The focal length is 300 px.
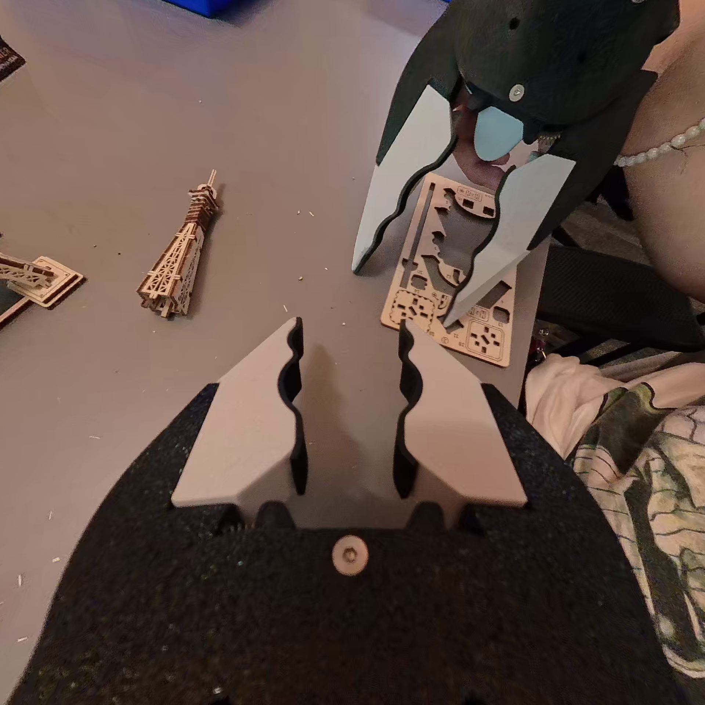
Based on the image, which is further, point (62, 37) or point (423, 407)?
point (62, 37)

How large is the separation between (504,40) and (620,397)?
27.2 cm

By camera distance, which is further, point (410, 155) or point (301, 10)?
point (301, 10)

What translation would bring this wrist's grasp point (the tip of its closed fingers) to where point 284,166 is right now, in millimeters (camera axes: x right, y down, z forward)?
(-56, -136, 87)

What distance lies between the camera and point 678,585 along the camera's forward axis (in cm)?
14.7

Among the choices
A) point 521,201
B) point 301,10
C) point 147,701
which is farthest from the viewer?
point 301,10

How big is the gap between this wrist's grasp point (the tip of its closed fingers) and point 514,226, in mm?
97

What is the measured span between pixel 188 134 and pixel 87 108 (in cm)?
7.6

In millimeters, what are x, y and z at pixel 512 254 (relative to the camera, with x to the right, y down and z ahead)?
(86, -52, 158)

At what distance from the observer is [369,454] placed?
0.529 feet

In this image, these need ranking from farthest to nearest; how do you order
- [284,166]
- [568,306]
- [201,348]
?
[568,306] > [284,166] > [201,348]

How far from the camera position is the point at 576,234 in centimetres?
146.6

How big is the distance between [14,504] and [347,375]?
16.1 centimetres

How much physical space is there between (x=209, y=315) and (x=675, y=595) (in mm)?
286

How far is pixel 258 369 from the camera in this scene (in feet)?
0.327

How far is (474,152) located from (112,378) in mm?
237

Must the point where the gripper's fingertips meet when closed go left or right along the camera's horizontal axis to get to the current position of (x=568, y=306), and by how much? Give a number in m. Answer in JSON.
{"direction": "right", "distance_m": 0.196}

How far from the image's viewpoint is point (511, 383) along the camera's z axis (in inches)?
7.62

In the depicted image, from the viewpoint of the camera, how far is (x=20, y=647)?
0.112m

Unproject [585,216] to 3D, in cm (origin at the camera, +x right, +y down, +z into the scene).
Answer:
(120.6, -70.3, 153.3)

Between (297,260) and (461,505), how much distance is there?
18.3 cm

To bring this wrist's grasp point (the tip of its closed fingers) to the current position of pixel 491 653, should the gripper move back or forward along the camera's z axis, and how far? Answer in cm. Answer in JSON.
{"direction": "back", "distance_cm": 11.2}

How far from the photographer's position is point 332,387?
173 millimetres

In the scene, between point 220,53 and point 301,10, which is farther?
point 301,10

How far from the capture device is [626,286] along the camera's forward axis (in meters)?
0.287

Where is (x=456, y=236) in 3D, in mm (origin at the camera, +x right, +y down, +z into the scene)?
(84, -95, 241)

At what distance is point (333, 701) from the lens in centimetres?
3.7
